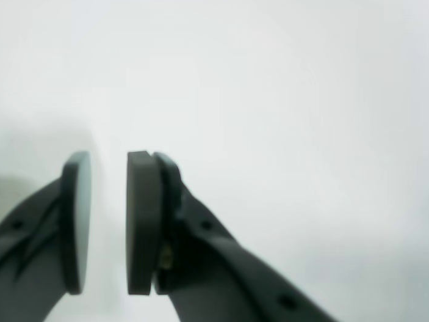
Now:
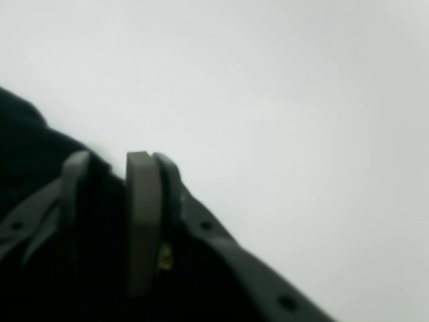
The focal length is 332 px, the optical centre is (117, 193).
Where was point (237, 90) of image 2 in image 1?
out of view
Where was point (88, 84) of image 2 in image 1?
out of view
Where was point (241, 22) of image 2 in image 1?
out of view
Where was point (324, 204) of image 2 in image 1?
out of view
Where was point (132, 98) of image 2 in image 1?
out of view
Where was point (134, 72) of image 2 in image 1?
out of view
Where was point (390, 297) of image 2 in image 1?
out of view
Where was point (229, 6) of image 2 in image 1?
out of view
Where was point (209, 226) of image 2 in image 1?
on the gripper
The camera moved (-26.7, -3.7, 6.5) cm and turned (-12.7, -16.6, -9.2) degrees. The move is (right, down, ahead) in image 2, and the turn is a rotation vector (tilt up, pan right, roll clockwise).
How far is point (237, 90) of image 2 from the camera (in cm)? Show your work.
Same point in image 1: out of view, so can't triangulate
Depth by eye ≈ 12.7 cm
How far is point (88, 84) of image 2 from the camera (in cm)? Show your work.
Same point in image 1: out of view, so can't triangulate
Depth by eye ≈ 14.0 cm
